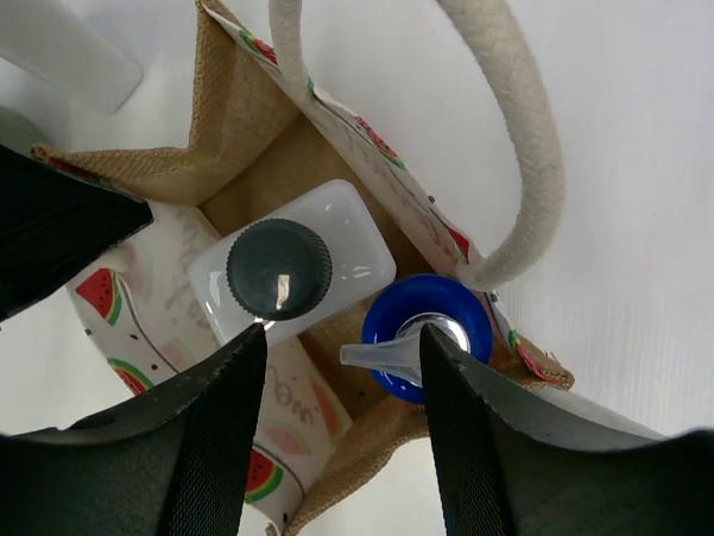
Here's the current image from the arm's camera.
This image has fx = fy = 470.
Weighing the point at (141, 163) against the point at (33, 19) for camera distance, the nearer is the point at (141, 163).
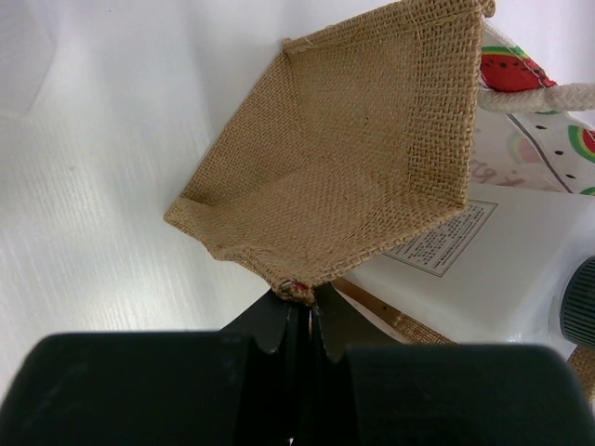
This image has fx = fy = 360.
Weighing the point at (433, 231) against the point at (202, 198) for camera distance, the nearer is the point at (433, 231).
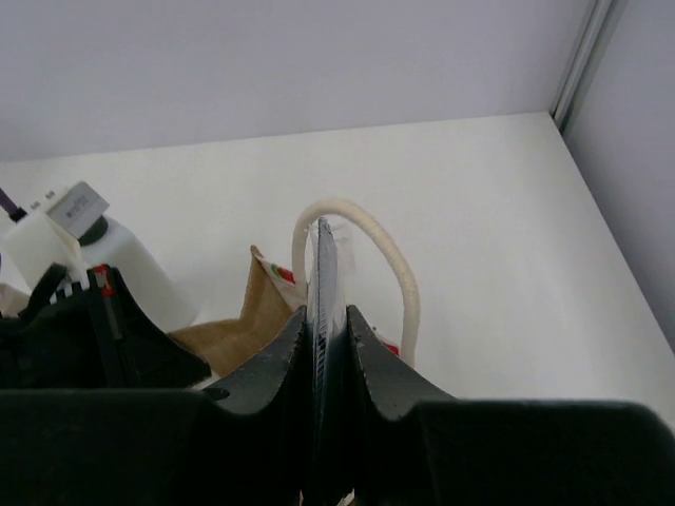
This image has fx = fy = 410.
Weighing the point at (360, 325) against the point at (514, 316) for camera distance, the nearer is the point at (360, 325).
